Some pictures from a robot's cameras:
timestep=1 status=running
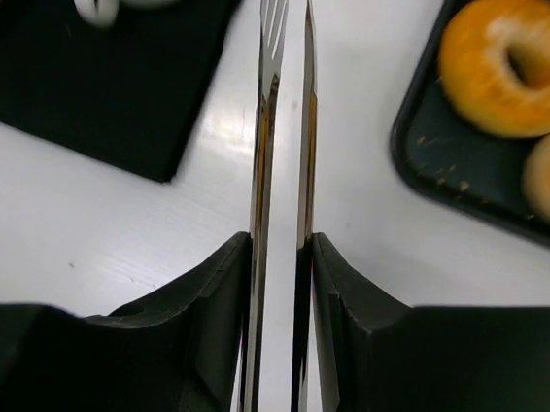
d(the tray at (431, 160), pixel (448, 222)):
4.7 cm.
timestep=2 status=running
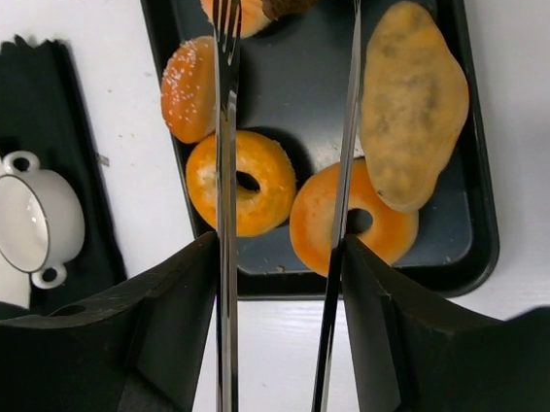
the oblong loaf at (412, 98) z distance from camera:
21.5 cm.
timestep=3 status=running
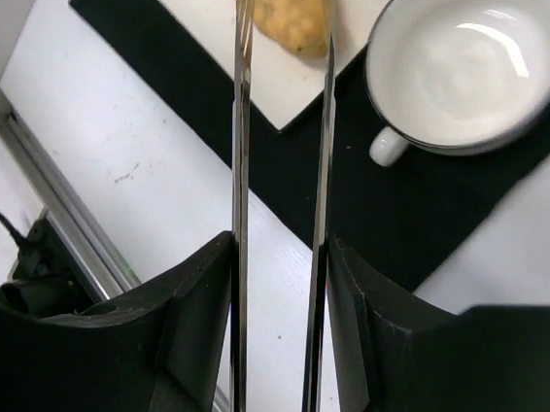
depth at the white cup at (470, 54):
22.5 cm.
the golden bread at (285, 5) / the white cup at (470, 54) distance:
12.5 cm.
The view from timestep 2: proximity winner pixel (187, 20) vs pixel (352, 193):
Pixel (352, 193).
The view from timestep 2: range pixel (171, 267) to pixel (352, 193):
16.9 cm.
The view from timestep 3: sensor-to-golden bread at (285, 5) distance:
25.6 cm.
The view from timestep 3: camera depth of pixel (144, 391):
6.7 cm.
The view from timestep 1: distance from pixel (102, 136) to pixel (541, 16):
30.0 cm.
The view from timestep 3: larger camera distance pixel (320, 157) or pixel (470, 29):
Pixel (320, 157).
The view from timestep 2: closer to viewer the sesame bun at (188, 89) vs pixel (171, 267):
Pixel (171, 267).
